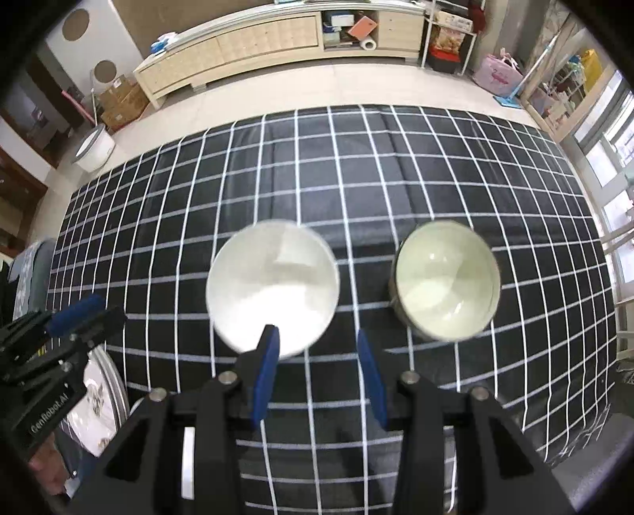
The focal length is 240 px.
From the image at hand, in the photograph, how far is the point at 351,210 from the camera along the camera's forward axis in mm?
244

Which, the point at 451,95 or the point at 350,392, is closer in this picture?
the point at 350,392

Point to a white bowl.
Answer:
[273, 288]

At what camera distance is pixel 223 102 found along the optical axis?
2.963 feet

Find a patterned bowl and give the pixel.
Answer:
(443,281)

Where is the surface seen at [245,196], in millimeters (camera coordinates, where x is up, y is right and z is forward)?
(82, -81, 255)

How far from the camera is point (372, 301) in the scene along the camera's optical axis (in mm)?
216

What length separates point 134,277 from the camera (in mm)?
242

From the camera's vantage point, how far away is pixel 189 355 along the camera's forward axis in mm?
206

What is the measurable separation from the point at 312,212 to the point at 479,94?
1371mm

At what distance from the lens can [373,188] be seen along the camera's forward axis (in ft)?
0.823

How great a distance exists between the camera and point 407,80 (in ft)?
2.795

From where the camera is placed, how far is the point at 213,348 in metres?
0.208

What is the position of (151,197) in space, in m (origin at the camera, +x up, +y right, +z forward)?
(0.104, -0.239, 0.276)

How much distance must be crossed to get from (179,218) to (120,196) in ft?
0.548

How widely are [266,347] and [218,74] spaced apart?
4.826 ft

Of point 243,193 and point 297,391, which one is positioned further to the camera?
point 243,193

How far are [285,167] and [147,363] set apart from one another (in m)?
0.277

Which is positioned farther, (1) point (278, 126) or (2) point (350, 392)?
(1) point (278, 126)

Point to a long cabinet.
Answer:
(277,43)
